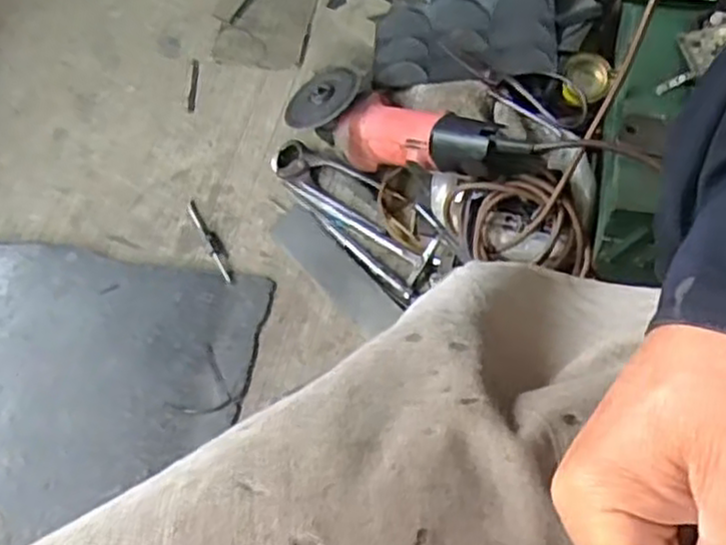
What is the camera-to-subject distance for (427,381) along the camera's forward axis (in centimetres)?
32.0

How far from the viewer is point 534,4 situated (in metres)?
0.741

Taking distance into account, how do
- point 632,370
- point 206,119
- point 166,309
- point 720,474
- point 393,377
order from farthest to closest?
point 206,119
point 166,309
point 393,377
point 632,370
point 720,474

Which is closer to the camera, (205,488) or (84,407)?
(205,488)

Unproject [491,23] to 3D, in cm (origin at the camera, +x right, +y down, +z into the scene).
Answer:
(12.7, -24.7, 75.6)

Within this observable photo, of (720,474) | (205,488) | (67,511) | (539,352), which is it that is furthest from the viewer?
(67,511)

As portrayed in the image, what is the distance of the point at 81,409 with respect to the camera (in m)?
0.719

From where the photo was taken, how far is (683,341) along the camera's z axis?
0.206 metres

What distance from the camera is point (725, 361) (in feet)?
0.643

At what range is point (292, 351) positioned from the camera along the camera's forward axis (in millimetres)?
742

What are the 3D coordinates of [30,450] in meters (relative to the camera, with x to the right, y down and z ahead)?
(-0.311, 0.166, 0.707)

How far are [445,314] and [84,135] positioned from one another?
23.80 inches

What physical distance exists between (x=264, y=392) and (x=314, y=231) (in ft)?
0.566

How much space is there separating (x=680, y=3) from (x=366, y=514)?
549mm

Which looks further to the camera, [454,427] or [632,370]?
[454,427]

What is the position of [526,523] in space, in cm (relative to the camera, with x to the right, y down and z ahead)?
(5.8, 9.0, 27.2)

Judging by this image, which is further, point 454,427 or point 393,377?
point 393,377

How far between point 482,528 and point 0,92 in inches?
31.98

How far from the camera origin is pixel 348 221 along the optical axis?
0.782 m

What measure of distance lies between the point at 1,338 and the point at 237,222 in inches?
10.20

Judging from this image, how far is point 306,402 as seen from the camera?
316mm

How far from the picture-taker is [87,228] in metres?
0.794

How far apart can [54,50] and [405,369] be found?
72.9 cm
